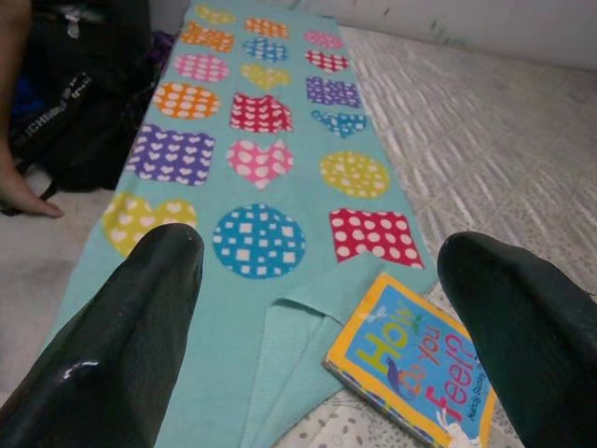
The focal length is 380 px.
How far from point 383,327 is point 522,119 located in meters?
0.86

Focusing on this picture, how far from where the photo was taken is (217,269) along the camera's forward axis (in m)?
0.47

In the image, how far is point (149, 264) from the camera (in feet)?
0.25

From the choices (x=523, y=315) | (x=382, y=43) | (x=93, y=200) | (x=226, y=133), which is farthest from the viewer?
(x=382, y=43)

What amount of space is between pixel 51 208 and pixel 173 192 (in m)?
0.59

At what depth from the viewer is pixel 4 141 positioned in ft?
2.73

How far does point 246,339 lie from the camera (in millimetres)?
411

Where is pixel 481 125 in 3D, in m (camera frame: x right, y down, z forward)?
(0.439, -0.246, 0.932)

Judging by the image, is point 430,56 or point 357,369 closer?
point 357,369

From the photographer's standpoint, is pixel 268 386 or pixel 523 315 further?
pixel 268 386

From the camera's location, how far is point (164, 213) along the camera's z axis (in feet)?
1.69

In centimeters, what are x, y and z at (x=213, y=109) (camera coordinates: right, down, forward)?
(-17.3, -22.1, 72.3)

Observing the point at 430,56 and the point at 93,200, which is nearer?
the point at 93,200

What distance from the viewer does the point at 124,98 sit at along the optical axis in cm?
99.5

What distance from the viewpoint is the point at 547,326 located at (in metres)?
0.06

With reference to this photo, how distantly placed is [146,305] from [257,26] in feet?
3.81

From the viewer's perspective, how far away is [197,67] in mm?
818

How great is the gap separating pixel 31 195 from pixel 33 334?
1.141ft

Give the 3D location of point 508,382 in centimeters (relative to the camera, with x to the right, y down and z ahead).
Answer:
(4.1, 3.1, 7.5)

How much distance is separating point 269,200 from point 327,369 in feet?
0.90

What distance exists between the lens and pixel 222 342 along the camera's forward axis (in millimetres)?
403

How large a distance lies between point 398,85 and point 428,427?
2.816 ft

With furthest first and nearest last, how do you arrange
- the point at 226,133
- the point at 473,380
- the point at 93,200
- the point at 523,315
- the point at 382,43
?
1. the point at 382,43
2. the point at 93,200
3. the point at 226,133
4. the point at 473,380
5. the point at 523,315
